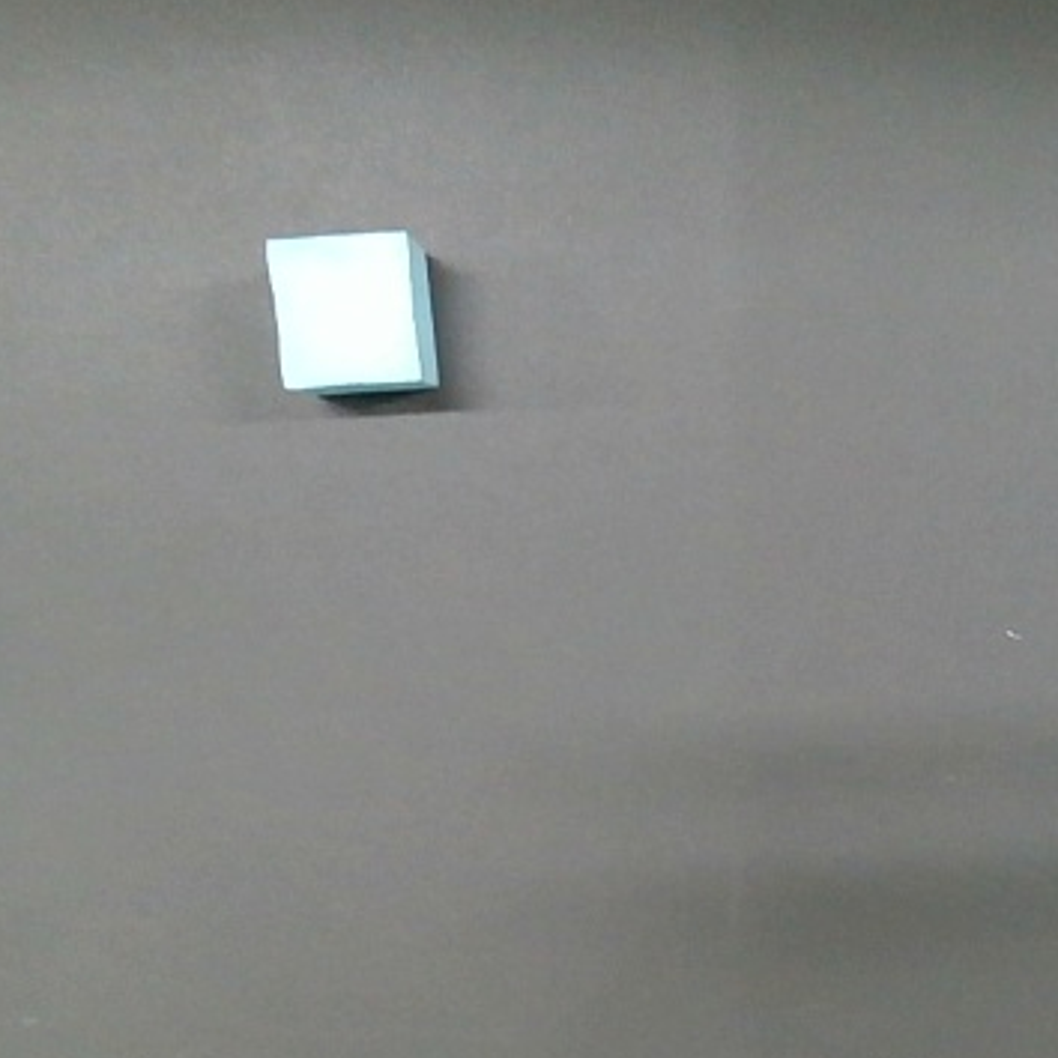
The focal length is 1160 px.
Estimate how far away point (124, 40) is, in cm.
51.3
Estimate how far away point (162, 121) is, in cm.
52.0
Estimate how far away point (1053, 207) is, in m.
0.531
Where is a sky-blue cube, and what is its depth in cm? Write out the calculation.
Pixel: (348, 291)
Opposite edges: (345, 235), (359, 393)
Apparent size = √((359 - 345)² + (393 - 235)²) = 159 px
Actual size ≈ 6.4 cm
Distance = focal length · actual size / apparent size = 1160 · 6.4 / 159 = 46.7 cm
